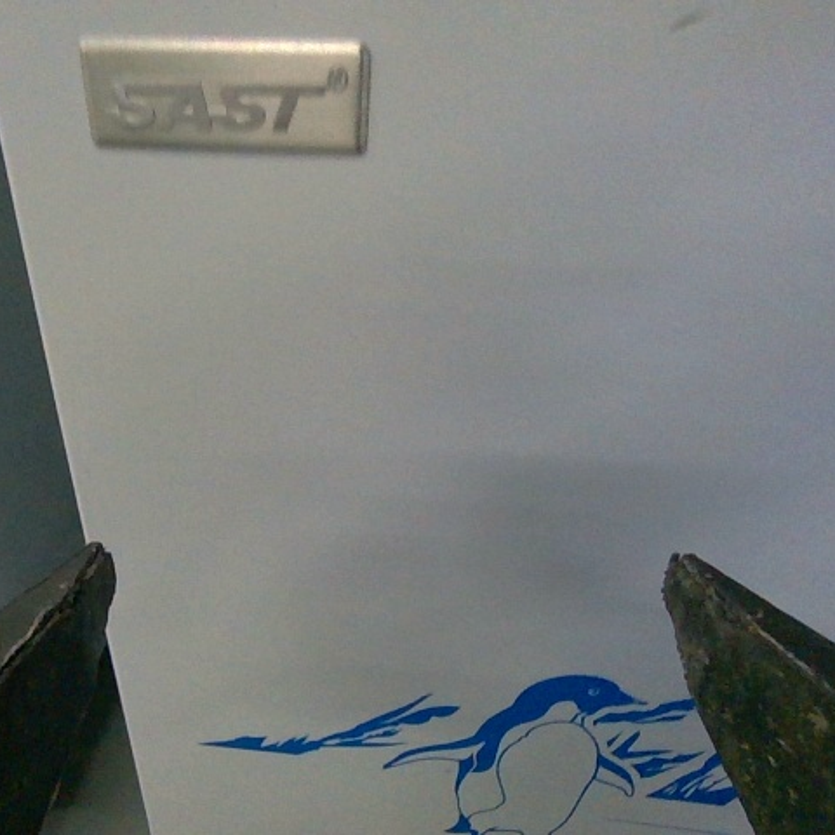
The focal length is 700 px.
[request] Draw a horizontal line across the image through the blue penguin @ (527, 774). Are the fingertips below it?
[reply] No
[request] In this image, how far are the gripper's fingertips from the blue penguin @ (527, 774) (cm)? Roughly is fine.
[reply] 23 cm
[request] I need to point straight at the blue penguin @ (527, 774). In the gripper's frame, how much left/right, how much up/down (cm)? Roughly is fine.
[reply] Right 7 cm, down 20 cm
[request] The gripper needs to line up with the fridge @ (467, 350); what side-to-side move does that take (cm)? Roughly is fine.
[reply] Right 3 cm
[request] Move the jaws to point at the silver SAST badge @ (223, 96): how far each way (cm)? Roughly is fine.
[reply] Left 3 cm, up 5 cm
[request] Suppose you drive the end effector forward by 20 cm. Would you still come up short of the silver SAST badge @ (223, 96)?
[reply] No
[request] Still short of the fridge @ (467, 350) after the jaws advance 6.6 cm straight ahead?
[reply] Yes
